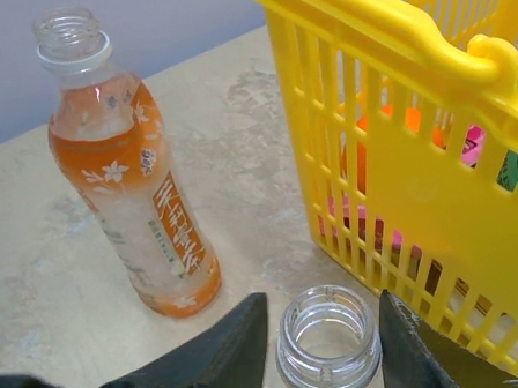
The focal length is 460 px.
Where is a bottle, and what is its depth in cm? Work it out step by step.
Position in the image: (110, 146)
Edges: (71, 183), (167, 143)
Apparent size = √((167 − 71)² + (183 − 143)²) = 104 px
Real size ≈ 5.3 cm
Distance from the camera = focal length × real size ÷ apparent size = 460 × 5.3 ÷ 104 = 23.4 cm
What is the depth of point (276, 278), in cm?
37.8
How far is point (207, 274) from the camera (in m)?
0.331
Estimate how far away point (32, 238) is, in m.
0.394
